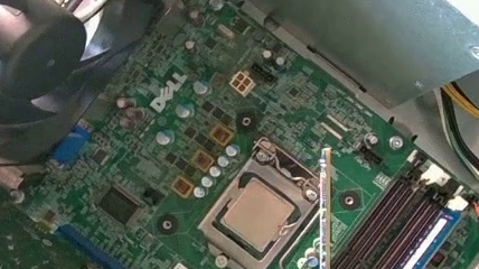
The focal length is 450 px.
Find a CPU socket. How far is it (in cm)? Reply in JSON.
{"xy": [263, 211], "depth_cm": 25.4}
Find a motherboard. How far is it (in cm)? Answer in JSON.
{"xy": [161, 234], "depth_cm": 25.7}
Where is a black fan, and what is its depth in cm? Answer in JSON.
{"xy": [45, 10], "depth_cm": 14.8}
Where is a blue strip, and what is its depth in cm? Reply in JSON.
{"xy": [67, 231], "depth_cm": 24.6}
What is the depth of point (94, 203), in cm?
25.5
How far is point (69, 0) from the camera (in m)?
0.19
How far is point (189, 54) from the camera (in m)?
0.26
